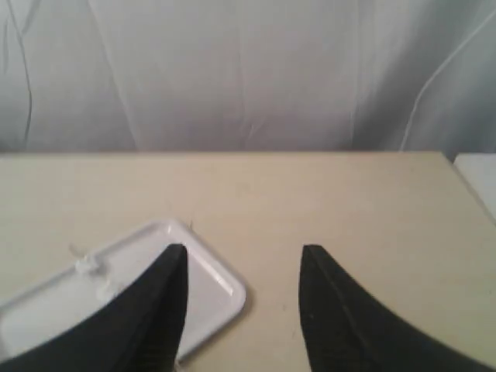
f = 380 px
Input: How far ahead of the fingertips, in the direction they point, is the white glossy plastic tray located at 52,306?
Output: Approximately 27.0 cm.
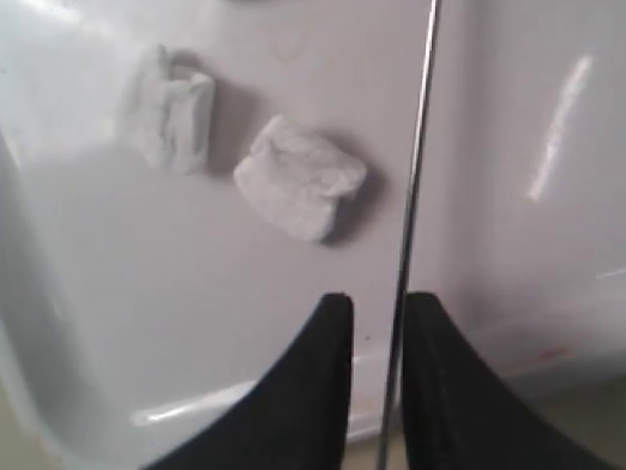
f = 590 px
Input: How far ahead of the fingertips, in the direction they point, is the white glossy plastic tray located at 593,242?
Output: Approximately 1.9 cm.
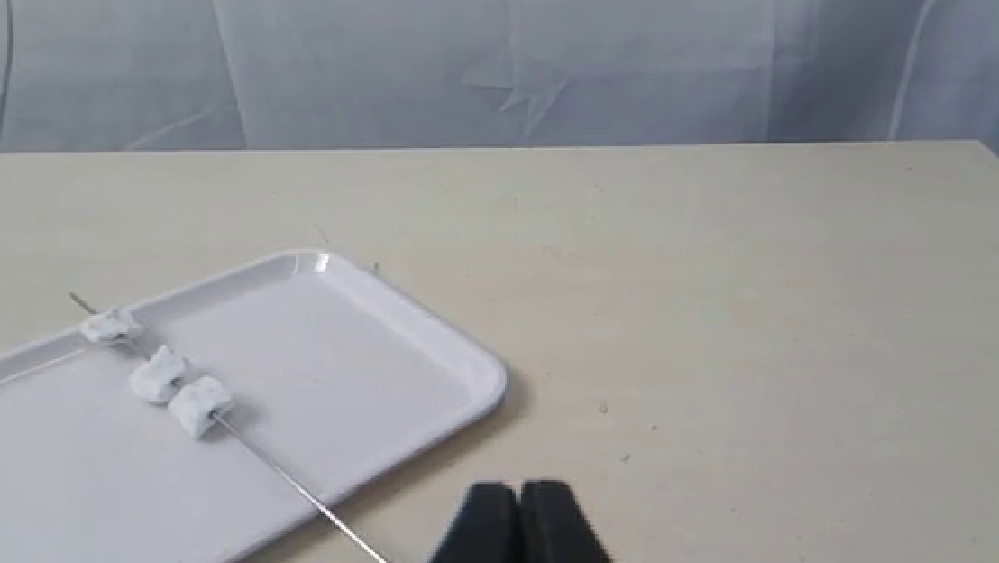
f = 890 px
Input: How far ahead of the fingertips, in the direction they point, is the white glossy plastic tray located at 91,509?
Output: Approximately 21.2 cm.
